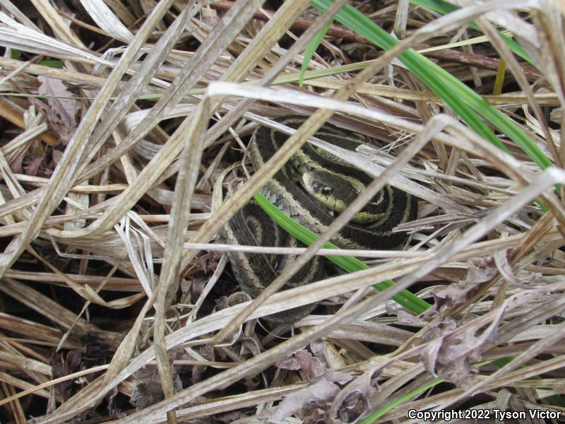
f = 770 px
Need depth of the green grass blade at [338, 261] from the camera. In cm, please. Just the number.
41.6
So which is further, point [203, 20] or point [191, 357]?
point [203, 20]
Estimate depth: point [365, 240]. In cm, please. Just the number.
52.2
